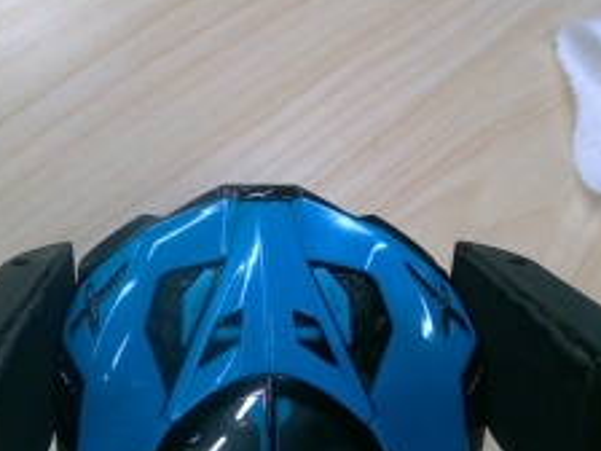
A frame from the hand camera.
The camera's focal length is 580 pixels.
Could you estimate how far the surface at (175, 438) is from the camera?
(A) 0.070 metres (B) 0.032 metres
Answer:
A
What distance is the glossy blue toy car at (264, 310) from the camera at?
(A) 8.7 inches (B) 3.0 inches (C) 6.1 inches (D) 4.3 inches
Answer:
B
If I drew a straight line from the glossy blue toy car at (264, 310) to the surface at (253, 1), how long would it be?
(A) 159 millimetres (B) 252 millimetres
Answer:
A
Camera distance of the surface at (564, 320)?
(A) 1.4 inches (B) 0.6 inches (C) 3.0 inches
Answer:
C
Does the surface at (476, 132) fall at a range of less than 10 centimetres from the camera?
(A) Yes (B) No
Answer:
B
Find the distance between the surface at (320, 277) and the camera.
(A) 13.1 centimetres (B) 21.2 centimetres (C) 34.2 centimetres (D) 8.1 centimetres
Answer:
D
